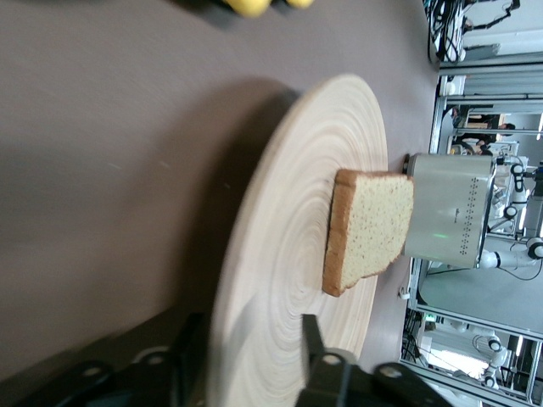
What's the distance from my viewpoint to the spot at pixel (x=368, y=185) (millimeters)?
285 mm

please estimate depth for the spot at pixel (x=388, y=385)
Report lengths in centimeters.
10 cm

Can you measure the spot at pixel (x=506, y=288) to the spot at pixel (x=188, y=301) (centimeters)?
272 cm

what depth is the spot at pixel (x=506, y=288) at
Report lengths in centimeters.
226 cm

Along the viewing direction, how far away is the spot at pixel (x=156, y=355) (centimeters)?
12 cm

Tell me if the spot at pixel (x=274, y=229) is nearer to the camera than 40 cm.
Yes

